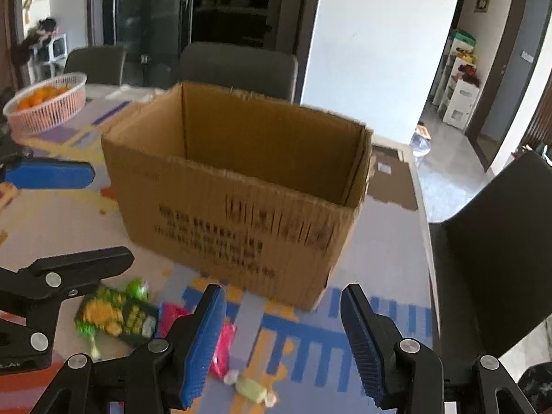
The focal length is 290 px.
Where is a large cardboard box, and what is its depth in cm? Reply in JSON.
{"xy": [246, 188], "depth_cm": 19.3}
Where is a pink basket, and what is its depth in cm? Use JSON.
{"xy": [50, 119], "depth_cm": 47.9}
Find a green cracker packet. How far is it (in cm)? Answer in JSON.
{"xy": [112, 312], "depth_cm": 22.7}
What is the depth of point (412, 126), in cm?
127.9
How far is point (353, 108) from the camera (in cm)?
130.8
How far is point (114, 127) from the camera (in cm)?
22.4
